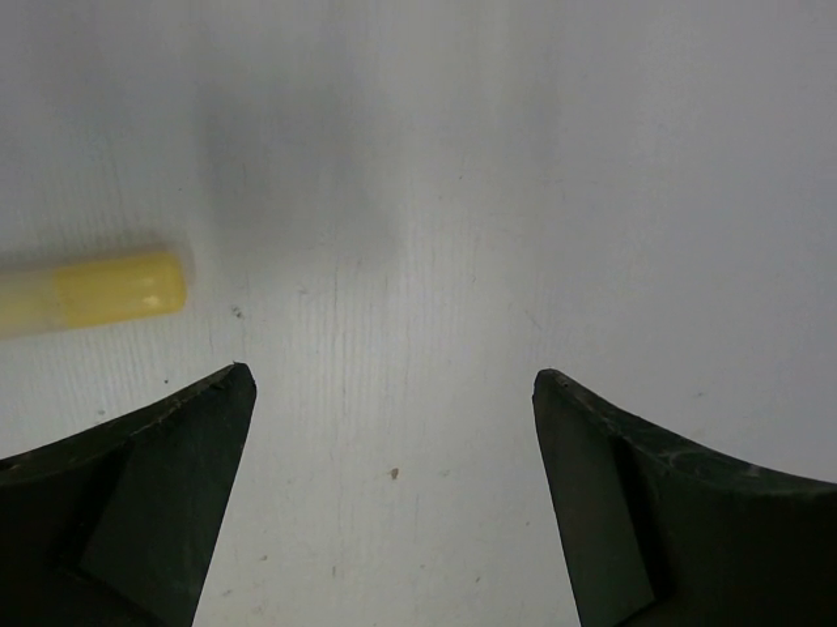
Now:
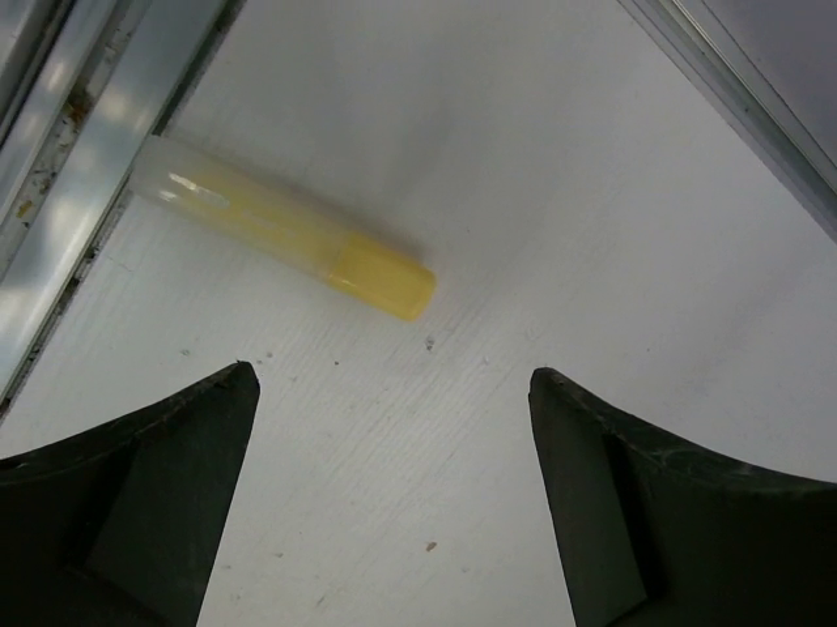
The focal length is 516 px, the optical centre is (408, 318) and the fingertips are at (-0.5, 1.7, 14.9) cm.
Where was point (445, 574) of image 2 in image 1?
[428, 486]
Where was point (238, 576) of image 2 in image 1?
[245, 593]
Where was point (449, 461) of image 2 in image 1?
[347, 397]
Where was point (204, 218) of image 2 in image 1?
out of view
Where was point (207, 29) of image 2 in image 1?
out of view
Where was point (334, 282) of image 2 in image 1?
[76, 323]
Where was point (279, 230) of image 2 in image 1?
out of view
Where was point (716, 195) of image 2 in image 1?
out of view
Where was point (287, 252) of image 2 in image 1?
[9, 325]
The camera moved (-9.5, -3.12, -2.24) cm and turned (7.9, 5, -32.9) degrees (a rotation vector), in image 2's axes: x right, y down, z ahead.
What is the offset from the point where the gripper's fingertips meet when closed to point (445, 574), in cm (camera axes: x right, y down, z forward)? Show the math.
Same point in image 1: (428, 486)
Lens distortion: small
With the camera's turn undone = (428, 486) rotated by (-7.9, -5, 32.9) degrees = (264, 536)
Parallax in x = 264 - 445 = -181 px
Pixels from centre = 264 - 408 = -144 px
Depth = (focal length * move right - pixels from centre * move ahead) / parallax = (516 * (-9.5) - (-144) * (-2.24)) / (-181) = (-4902 - 322.56) / (-181) = -5224.56 / (-181) = 28.9 cm
Right of the camera = (x - centre x) * depth / focal length = (445 - 408) * 28.9 / 516 = 2.1 cm
Down from the camera = (y - centre y) * depth / focal length = (574 - 318) * 28.9 / 516 = 14.3 cm
From the fingertips = (right, down, depth) - fingertips = (2.1, 14.3, 28.9) - (-0.5, 1.7, 14.9) = (2.6, 12.6, 14.0) cm
Would closing now pinch that exact spot? no
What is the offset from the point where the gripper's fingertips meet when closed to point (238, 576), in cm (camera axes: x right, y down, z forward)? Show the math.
Same point in image 1: (245, 593)
Lens distortion: small
With the camera's turn undone = (245, 593) rotated by (-7.9, -5, 32.9) degrees = (20, 536)
Parallax in x = 20 - 238 = -218 px
Pixels from centre = 20 - 408 = -388 px
Depth = (focal length * move right - pixels from centre * move ahead) / parallax = (516 * (-9.5) - (-388) * (-2.24)) / (-218) = (-4902 - 869.12) / (-218) = -5771.12 / (-218) = 26.5 cm
Right of the camera: about -8.8 cm
Down from the camera: about 13.5 cm
From the fingertips = (right, down, depth) - fingertips = (-8.8, 13.5, 26.5) - (-0.5, 1.7, 14.9) = (-8.3, 11.8, 11.6) cm
Would closing now pinch that exact spot? no
